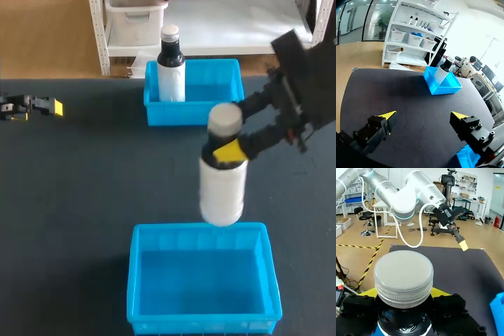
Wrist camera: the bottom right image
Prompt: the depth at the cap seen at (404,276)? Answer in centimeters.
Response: It's roughly 7.5 centimeters from the lens.

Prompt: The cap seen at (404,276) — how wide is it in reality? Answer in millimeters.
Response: 41 millimeters wide.

